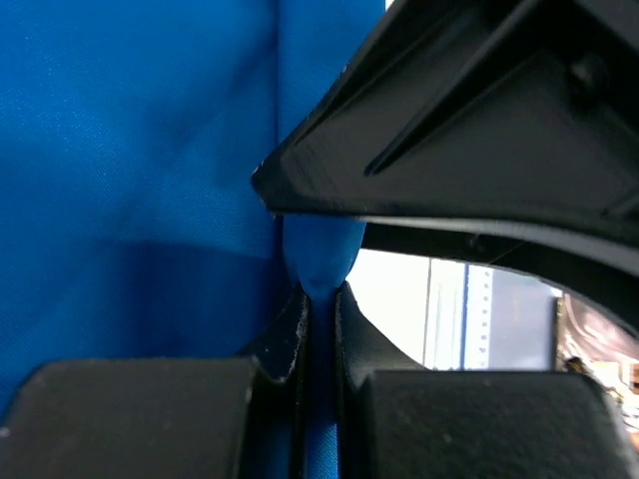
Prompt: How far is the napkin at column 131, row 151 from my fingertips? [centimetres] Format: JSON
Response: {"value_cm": 8.0}

